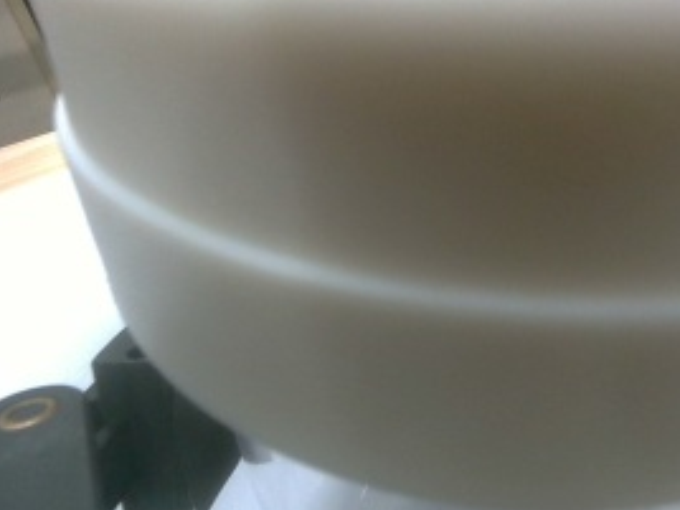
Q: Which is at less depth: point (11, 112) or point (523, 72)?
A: Point (523, 72)
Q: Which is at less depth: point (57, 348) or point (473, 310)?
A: Point (473, 310)
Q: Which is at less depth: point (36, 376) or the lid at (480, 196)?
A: The lid at (480, 196)
